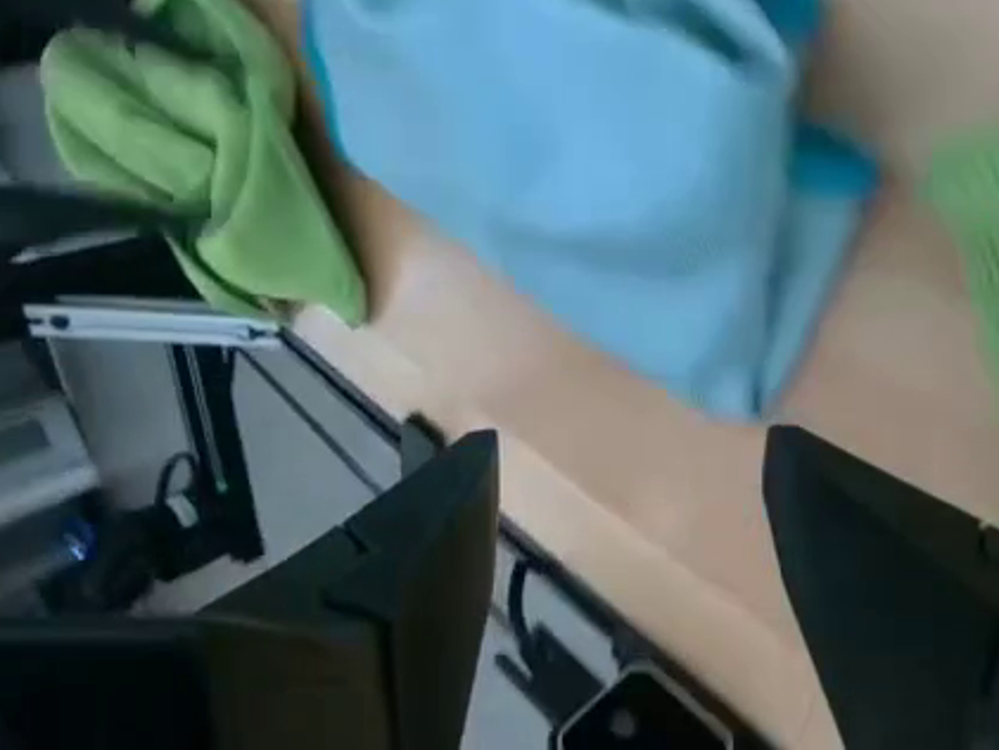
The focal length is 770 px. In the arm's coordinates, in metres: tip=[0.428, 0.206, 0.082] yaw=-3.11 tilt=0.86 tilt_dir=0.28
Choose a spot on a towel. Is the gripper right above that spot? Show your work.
Towel: pixel (554, 134)
Spot straight below the gripper: (922, 276)
Gap right in the image ≈ -0.071 m
Gap up in the image ≈ 0.021 m
Image right, in the arm's axes = (cos(yaw), sin(yaw)) = (cos(-3.11), sin(-3.11)) = (-1.000, -0.032)
Image up, in the arm's axes = (-sin(yaw), cos(yaw)) = (0.032, -1.000)
Move = gap right × image right + gap up × image up = -0.071 × (-1.000, -0.032) + 0.021 × (0.032, -1.000) = (0.072, -0.019) m
New position = tip + move = (0.428, 0.206) + (0.072, -0.019) = (0.500, 0.187) m
Distance to move = √(0.072² + (-0.019)²) = 0.074 m
Lined up (within 0.02 m)? 0.074 ≥ 0.02, so no
